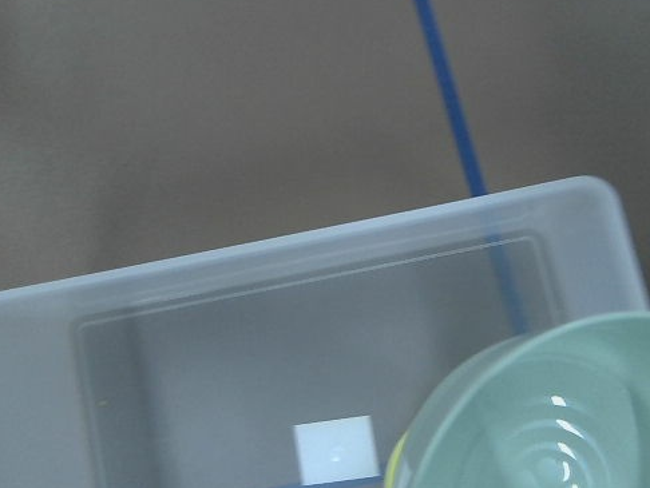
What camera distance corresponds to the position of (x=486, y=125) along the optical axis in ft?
1.270

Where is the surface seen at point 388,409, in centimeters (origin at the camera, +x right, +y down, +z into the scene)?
(3.8, 9.9, 37.6)

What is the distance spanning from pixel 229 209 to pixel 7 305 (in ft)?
0.457

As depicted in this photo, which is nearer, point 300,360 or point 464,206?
point 464,206

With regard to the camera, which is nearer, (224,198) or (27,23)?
(224,198)

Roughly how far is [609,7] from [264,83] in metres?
0.228

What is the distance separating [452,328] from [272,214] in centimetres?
13.3

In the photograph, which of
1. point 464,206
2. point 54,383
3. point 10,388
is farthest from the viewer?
point 54,383

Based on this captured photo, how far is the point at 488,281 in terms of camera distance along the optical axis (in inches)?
14.84

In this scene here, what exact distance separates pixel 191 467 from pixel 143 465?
0.095ft

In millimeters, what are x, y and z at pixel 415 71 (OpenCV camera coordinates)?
(58, -112, 396)

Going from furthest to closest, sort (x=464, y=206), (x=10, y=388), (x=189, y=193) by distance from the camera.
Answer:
(x=189, y=193)
(x=10, y=388)
(x=464, y=206)

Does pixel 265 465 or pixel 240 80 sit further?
pixel 240 80

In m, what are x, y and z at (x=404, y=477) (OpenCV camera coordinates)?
(0.024, 0.070, 0.187)

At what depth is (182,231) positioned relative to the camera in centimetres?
40.3

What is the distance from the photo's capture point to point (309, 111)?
0.401 metres

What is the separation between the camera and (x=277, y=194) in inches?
15.68

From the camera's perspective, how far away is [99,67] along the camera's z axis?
421mm

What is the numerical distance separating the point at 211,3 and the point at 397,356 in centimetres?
26.3

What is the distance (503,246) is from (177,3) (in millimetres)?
270

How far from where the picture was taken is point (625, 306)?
0.279 m

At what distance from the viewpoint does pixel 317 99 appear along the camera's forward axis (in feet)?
1.317

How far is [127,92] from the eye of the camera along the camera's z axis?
16.42 inches
